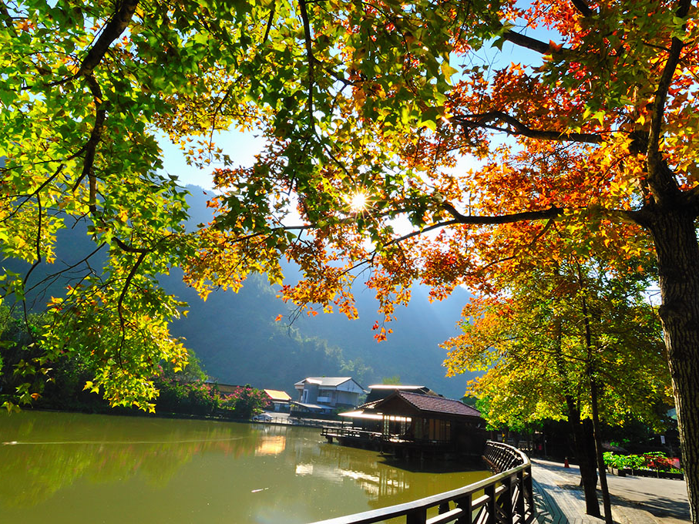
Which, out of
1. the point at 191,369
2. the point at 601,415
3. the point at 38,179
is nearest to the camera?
the point at 38,179

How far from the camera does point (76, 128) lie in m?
4.18

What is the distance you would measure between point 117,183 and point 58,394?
38.6 m

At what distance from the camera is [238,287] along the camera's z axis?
281 inches

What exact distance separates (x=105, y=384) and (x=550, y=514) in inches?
427

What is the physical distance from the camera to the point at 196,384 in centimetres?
4487

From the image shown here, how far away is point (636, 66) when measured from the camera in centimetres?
352

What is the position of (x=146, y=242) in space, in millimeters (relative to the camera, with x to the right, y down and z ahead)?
(-3169, -307, 5885)

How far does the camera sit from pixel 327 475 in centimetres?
1838

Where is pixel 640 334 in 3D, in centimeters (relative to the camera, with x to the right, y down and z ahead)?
(835, 206, 1065)

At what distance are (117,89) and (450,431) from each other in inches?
1277

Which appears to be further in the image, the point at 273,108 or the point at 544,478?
the point at 544,478

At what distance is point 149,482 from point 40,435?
1236cm

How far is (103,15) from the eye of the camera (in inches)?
162

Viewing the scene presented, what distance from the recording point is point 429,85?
3.51 meters

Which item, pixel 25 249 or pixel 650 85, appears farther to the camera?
pixel 25 249

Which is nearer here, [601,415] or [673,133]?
[673,133]

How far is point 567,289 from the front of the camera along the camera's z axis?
9.32m

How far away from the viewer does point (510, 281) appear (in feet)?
34.8

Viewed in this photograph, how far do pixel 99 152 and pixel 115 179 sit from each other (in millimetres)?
496

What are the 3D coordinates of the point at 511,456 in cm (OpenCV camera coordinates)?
(615, 738, 1416)

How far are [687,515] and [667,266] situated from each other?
1049 cm

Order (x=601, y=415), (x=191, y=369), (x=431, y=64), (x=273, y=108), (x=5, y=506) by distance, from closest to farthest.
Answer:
(x=431, y=64)
(x=273, y=108)
(x=5, y=506)
(x=601, y=415)
(x=191, y=369)
